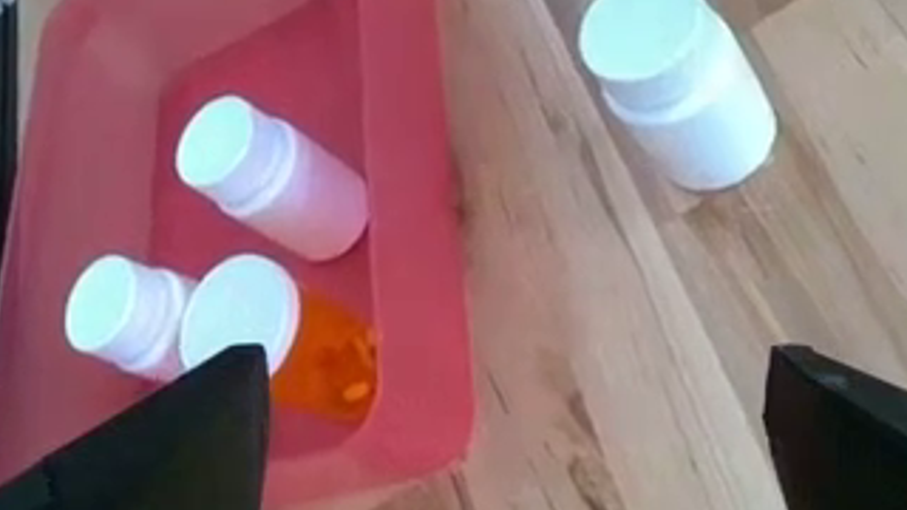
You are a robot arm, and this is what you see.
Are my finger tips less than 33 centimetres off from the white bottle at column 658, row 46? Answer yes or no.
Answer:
Yes.
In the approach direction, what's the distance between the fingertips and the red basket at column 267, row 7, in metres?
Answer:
Approximately 0.358 metres.
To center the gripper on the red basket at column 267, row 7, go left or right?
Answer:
Left.
